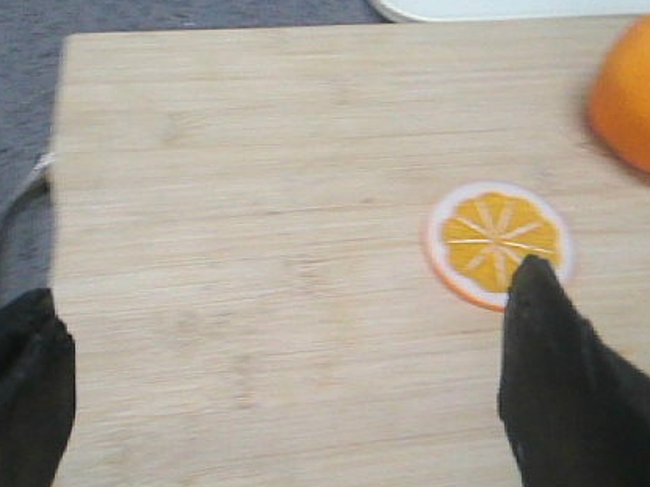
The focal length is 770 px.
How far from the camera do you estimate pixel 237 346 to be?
10.42 inches

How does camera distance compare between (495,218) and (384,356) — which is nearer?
(384,356)

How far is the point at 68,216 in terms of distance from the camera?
0.285 metres

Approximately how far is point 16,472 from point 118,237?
0.193 metres

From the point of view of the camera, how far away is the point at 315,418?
0.834 feet

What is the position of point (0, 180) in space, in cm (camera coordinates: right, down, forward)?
(-13.1, -2.5, 30.8)

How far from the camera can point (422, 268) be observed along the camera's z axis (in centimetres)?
29.0

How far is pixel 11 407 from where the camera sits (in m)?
0.093

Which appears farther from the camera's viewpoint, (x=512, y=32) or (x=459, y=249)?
(x=512, y=32)

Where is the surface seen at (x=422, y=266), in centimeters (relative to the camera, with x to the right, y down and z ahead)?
(3.6, 0.9, 29.0)

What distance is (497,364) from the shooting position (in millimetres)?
272

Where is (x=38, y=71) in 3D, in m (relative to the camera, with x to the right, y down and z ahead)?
(-0.131, -0.078, 0.343)

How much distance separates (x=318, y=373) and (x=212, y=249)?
61 millimetres

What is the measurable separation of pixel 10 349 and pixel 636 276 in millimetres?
259

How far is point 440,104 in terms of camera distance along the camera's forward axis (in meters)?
0.338

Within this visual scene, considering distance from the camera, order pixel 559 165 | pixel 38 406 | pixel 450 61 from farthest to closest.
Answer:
1. pixel 450 61
2. pixel 559 165
3. pixel 38 406

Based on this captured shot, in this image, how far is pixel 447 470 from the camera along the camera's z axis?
9.87 inches

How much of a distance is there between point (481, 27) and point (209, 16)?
0.135 m

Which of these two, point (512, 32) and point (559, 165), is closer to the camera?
point (559, 165)

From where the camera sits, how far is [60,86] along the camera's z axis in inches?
12.63

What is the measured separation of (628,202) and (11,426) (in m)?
0.281

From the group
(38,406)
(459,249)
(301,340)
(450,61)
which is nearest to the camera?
(38,406)

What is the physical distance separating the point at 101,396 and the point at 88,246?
0.058 m
